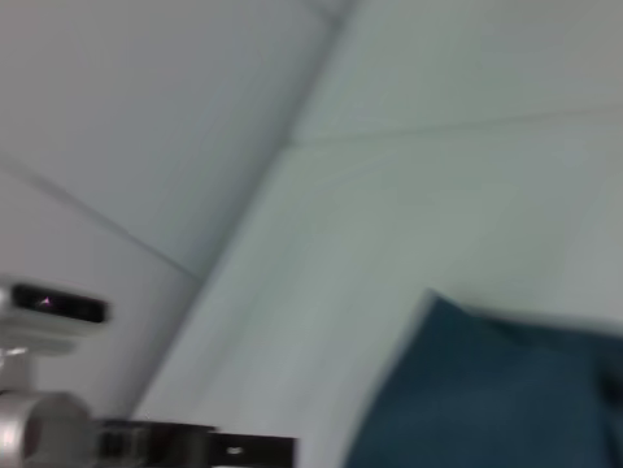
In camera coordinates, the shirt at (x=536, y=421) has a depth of 0.48 meters.
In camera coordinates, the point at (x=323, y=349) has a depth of 0.71 meters.
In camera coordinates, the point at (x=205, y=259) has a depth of 1.03 meters.
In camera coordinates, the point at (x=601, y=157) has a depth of 0.57 meters.
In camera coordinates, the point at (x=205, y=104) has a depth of 1.01 meters.
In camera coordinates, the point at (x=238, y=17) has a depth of 1.02 meters.
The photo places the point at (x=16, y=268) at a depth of 0.92 meters.
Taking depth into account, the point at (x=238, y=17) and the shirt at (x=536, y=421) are 0.71 meters apart.
